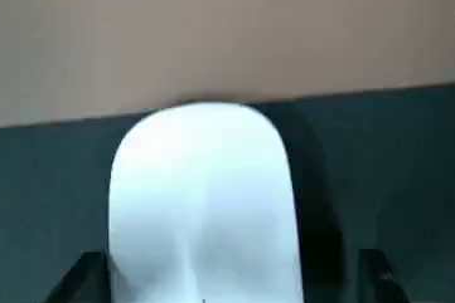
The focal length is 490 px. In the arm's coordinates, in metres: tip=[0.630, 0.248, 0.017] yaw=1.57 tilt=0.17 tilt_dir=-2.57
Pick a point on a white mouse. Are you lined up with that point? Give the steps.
White mouse: at (206, 228)
Spot straight below the gripper: (237, 260)
Offset right in the image ~ -0.006 m
Offset up in the image ~ 0.014 m
Image right, in the arm's axes = (cos(yaw), sin(yaw)) = (cos(1.57), sin(1.57)) = (0.001, 1.000)
Image up, in the arm's axes = (-sin(yaw), cos(yaw)) = (-1.000, 0.001)
Move = offset right * image right + offset up * image up = -0.006 * (0.001, 1.000) + 0.014 * (-1.000, 0.001) = (-0.014, -0.006) m
Target = tip + move = (0.630, 0.248) + (-0.014, -0.006) = (0.616, 0.242) m
Distance to move = sqrt((-0.014)**2 + (-0.006)**2) = 0.015 m
Lined up (within 0.02 m)? 0.015 < 0.02, so yes
